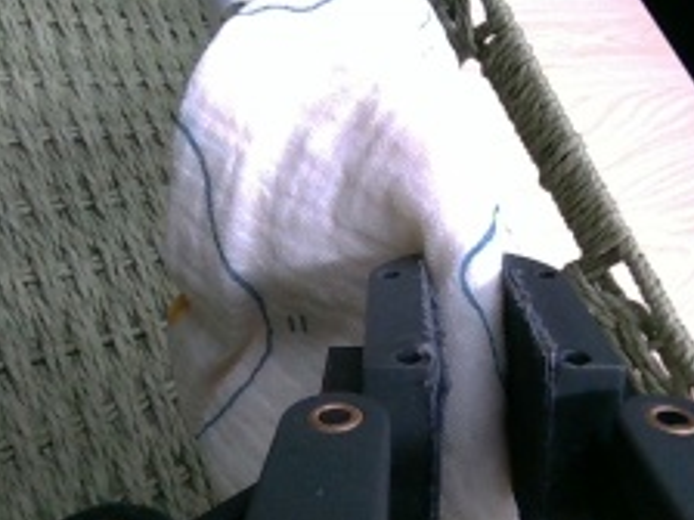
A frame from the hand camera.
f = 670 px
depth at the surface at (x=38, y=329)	21.3 centimetres.
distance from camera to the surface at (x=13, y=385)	20.2 centimetres.
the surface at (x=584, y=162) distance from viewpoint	20.6 centimetres.
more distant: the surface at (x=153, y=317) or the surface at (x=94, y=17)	The surface at (x=94, y=17).
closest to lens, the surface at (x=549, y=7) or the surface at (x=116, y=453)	The surface at (x=116, y=453).
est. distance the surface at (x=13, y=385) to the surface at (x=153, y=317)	4.7 centimetres.
